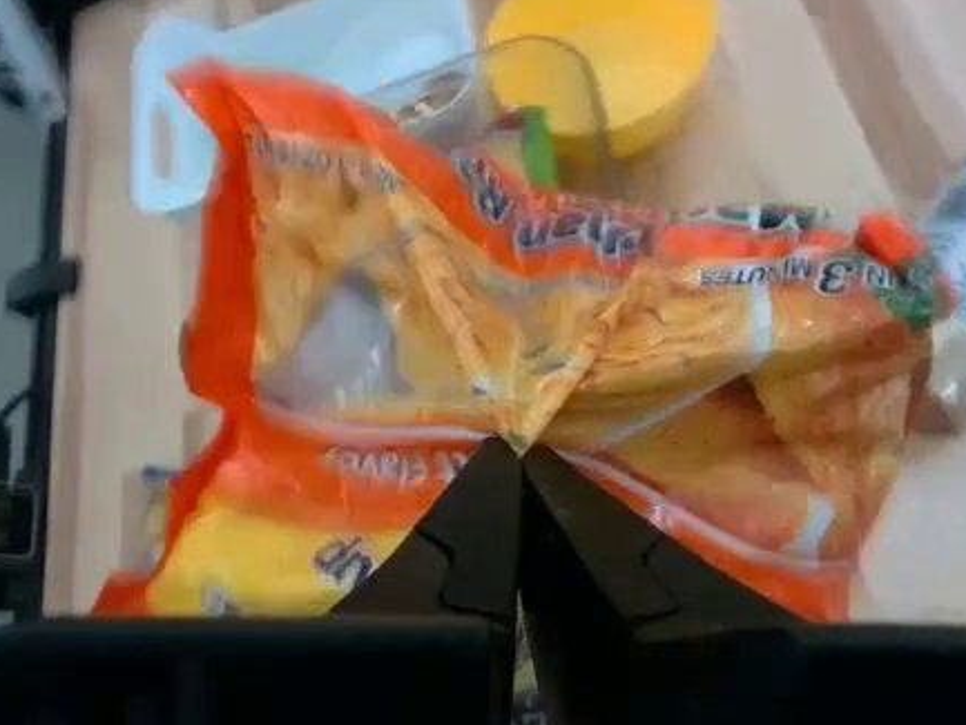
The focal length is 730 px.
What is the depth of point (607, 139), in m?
0.358
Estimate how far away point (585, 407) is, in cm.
11.8
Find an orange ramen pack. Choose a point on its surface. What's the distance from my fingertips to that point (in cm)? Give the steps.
Where the fingertips would meet: pixel (522, 473), depth ≈ 10.9 cm
Orange ramen pack: pixel (442, 304), depth ≈ 12.2 cm
Ahead = object depth − fingertip depth = 12.2 − 10.9 = 1.3 cm
Right of the fingertips ≈ -1.2 cm
Down from the fingertips ≈ -2.6 cm
Straight-line distance = √(ahead² + right² + down²) = √(1.3² + (-1.2)² + (-2.6)²) = 3.1 cm
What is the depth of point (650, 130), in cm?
35.9
